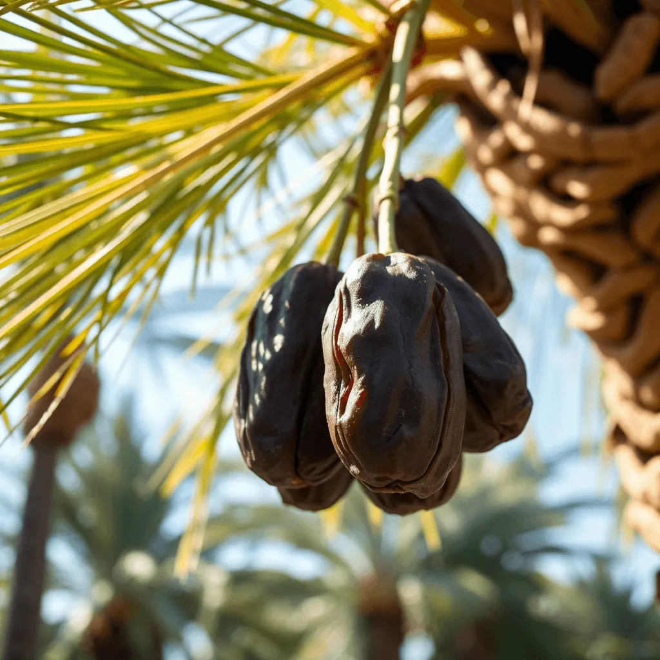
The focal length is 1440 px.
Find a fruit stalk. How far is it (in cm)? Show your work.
Pixel: (361, 172)
Opposite edges: (334, 265), (389, 65)
Size in the image = sqrt((389 - 334)^2 + (265 - 65)^2) = 207 px
True size ≈ 4.4 cm
Distance = focal length * true size / size in the image = 1440 * 4.4 / 207 = 30.6 cm
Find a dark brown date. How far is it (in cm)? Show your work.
Pixel: (393, 375)
Opposite edges: (381, 254), (403, 492)
Size in the image = sqrt((403 - 381)^2 + (492 - 254)^2) = 239 px
True size ≈ 4.1 cm
Distance = focal length * true size / size in the image = 1440 * 4.1 / 239 = 24.7 cm
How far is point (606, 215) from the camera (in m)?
0.35
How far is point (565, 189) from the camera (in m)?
0.35
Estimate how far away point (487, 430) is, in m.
0.28
